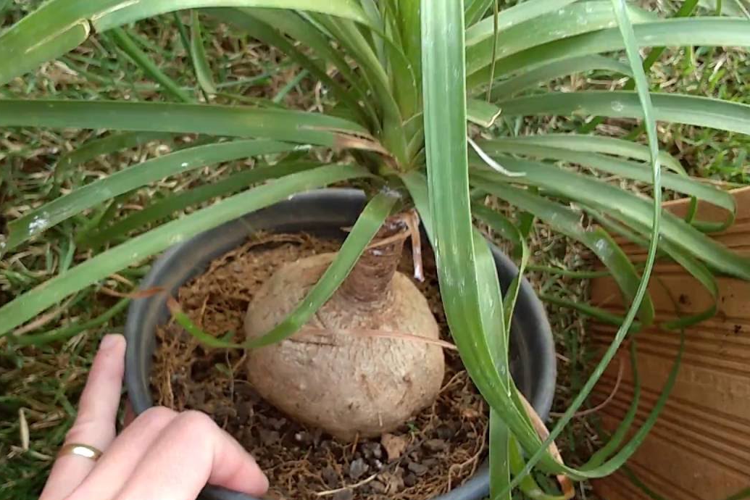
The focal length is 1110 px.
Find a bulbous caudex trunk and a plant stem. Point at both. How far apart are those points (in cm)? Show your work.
Bulbous caudex trunk: at (345, 356), depth ≈ 51.7 cm
Plant stem: at (376, 264), depth ≈ 49.7 cm
Difference in the image plane ≈ 4.5 cm
Depth difference = 51.7 − 49.7 = 2.0 cm
Total distance = √(difference in the image plane² + depth difference²) = √(4.5² + 2.0²) = 4.9 cm
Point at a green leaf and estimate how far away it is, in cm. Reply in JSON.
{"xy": [127, 258], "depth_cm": 43.4}
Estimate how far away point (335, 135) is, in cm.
45.0
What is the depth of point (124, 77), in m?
0.686
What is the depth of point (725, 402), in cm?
55.5
